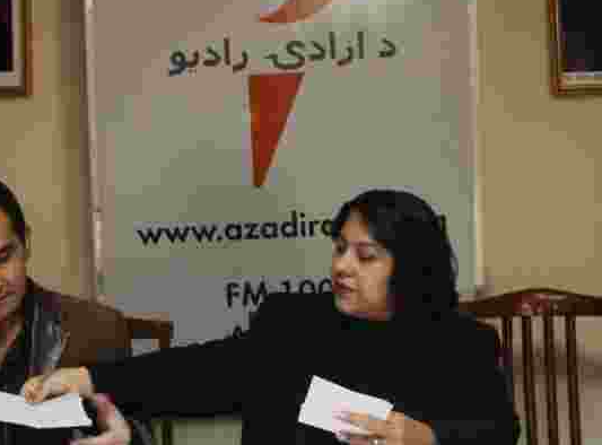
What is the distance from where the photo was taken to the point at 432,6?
3281 mm

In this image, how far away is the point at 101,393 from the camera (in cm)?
223

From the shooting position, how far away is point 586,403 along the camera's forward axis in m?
3.29

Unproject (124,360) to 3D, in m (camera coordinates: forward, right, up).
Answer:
(2.32, -0.42, -0.33)

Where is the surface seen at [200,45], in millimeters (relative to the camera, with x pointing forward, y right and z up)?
(3282, -330, 577)

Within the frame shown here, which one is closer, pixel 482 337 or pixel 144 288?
pixel 482 337

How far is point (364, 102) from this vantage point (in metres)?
3.28

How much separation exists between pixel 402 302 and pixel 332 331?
0.61ft

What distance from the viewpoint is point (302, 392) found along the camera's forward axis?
2346 mm

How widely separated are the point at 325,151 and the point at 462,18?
62cm

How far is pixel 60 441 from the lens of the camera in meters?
2.31

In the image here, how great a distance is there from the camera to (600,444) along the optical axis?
10.8 feet

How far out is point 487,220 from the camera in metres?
3.29

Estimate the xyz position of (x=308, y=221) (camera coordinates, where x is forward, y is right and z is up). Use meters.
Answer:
(3.28, 0.03, 0.00)

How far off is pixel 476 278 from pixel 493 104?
22.6 inches

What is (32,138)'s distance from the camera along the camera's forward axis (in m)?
3.31

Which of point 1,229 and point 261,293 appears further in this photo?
point 261,293

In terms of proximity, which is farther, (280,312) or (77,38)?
(77,38)

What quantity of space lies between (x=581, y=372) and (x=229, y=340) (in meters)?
1.40

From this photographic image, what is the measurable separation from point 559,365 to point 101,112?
5.71 feet

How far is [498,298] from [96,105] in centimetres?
143
